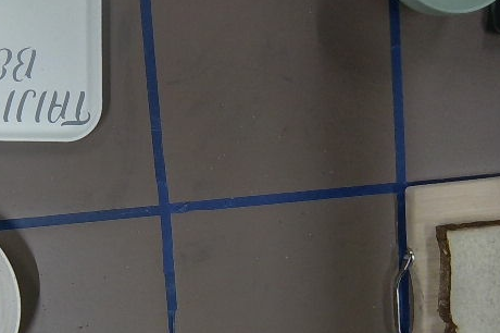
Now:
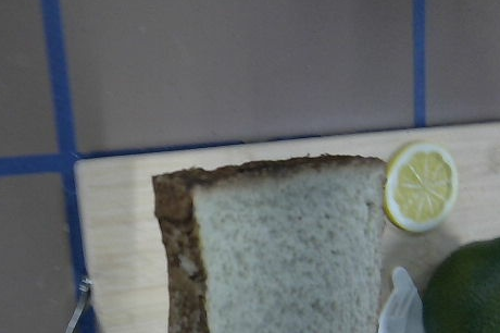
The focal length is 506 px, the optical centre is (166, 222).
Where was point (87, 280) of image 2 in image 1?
[410, 252]
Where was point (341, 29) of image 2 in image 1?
out of view
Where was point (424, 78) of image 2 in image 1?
out of view
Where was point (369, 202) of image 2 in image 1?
out of view
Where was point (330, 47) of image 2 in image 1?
out of view
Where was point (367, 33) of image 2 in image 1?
out of view
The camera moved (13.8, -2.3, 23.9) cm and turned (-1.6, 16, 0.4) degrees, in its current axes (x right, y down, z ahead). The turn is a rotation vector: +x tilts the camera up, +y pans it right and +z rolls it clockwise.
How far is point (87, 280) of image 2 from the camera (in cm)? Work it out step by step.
In image 1: (410, 252)
Lens distortion: small
Without the rotation = (410, 252) rotated by (1.6, -16, -0.4) degrees = (253, 235)
Parallax in x = 253 - 87 = 166 px
Pixels from centre = 253 - 166 = 87 px
Depth = (focal length * move right - pixels from centre * move ahead) / parallax = (506 * 13.8 - 87 * 23.9) / 166 = (6982.8 - 2079.3) / 166 = 4903.5 / 166 = 29.5 cm
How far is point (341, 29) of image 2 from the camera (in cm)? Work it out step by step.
In image 1: out of view, so can't triangulate
Estimated depth: about 32.3 cm
